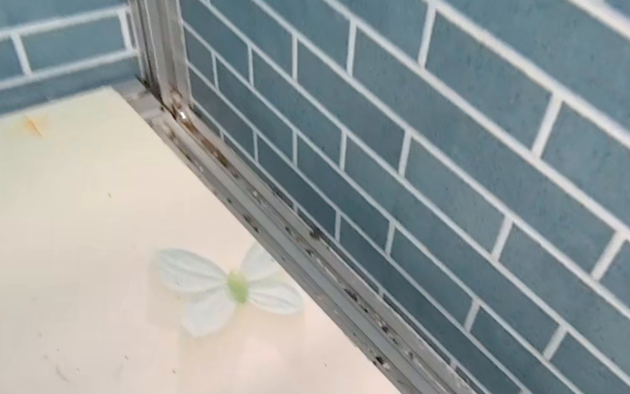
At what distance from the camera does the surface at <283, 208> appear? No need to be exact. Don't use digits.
fifty-three centimetres

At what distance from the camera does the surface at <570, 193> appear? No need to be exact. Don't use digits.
thirty centimetres

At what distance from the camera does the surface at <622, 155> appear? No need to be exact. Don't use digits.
twenty-six centimetres

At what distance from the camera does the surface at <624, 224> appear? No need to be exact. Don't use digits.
twenty-seven centimetres

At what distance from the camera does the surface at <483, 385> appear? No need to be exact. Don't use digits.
forty-two centimetres

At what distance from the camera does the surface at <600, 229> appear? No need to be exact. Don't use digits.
twenty-nine centimetres

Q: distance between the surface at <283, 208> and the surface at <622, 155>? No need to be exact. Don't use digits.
thirty-two centimetres

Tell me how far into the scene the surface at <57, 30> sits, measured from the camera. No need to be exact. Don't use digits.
fifty-eight centimetres

